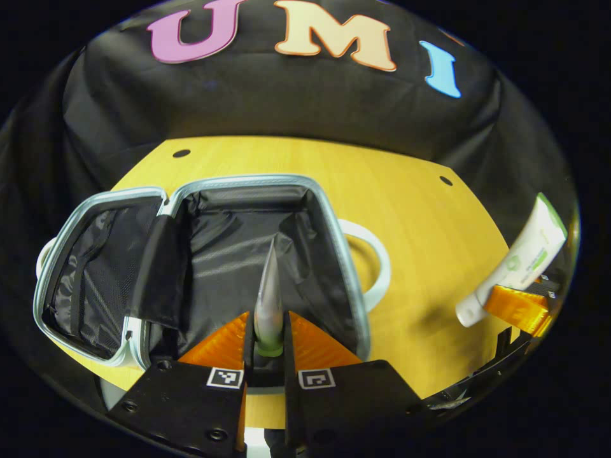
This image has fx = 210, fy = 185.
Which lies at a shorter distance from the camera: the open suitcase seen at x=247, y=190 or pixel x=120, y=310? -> Pixel x=120, y=310
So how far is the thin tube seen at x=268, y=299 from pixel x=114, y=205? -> 361mm
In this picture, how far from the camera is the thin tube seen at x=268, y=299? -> 105mm
